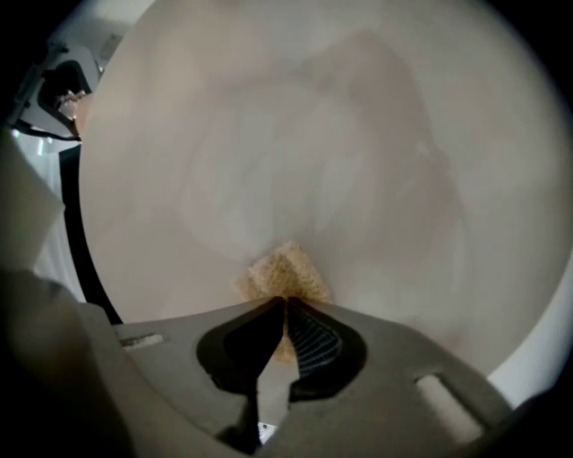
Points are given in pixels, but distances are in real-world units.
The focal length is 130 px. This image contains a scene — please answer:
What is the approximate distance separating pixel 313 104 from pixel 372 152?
0.072m

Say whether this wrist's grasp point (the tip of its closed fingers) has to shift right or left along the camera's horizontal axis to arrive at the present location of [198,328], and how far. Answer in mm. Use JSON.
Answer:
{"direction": "left", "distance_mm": 37}

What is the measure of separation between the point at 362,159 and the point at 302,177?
2.17 inches

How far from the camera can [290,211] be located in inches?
4.40

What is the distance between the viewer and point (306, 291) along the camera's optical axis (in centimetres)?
11.6

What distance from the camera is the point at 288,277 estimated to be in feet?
0.389

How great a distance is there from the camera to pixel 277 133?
0.104 metres

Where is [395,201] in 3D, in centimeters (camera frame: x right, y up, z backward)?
(9.7, 2.5, -10.1)

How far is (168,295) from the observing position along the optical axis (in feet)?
0.411

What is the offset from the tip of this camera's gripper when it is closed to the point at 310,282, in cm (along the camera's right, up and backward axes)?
(2.8, 0.5, -1.0)

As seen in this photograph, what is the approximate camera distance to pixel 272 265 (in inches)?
4.74

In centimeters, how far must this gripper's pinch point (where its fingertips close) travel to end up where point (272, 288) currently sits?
1.3

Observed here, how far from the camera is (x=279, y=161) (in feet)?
0.352

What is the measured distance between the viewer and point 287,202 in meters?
0.111

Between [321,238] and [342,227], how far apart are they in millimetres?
19

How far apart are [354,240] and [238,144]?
13.3cm

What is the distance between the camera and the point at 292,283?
0.387 ft

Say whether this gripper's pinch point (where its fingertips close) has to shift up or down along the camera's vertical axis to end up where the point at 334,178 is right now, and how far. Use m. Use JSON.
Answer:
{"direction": "up", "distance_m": 0.095}

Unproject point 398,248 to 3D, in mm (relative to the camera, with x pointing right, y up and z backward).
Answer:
(103, -18, -103)

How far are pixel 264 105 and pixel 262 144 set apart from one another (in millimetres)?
47

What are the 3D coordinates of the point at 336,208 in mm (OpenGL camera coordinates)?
(40, 17, -107)

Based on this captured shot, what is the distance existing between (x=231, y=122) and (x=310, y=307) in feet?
0.582
